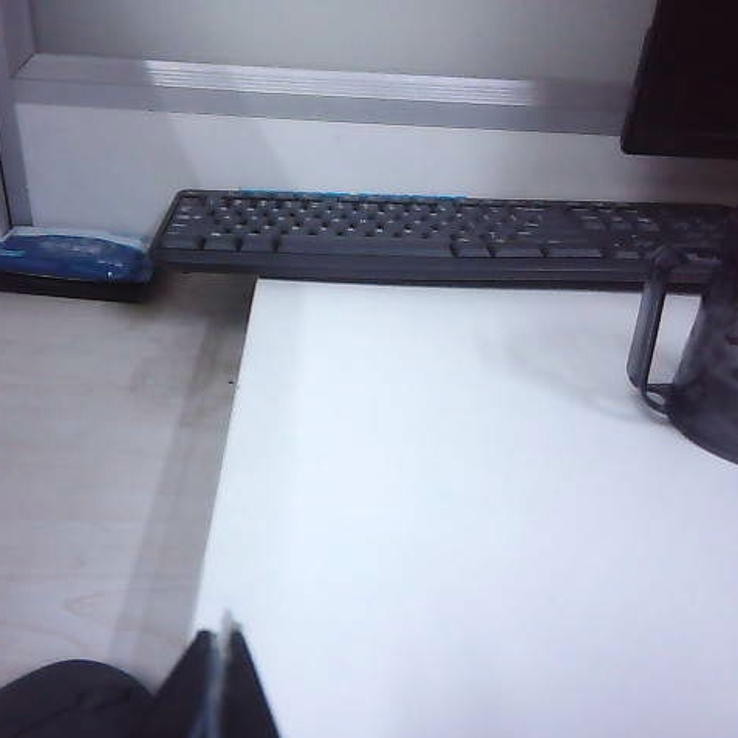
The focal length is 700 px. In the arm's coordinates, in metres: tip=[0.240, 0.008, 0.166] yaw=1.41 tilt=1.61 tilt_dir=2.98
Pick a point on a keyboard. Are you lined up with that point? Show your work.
Keyboard: at (449, 235)
Where the gripper would land if lowered straight down: below the image
Gap right in the image ≈ 0.115 m
Gap up in the image ≈ 0.390 m
Image right, in the arm's axes = (cos(yaw), sin(yaw)) = (cos(1.41), sin(1.41)) = (0.160, 0.987)
Image up, in the arm's axes = (-sin(yaw), cos(yaw)) = (-0.987, 0.160)
Move = gap right · image right + gap up · image up = 0.115 · (0.160, 0.987) + 0.390 · (-0.987, 0.160) = (-0.367, 0.176) m
Goal = tip + move = (0.240, 0.008) + (-0.367, 0.176) = (-0.127, 0.184) m
Length of the move = √((-0.367)² + 0.176²) = 0.407 m
Lined up (within 0.02 m)? 0.407 ≥ 0.02, so no
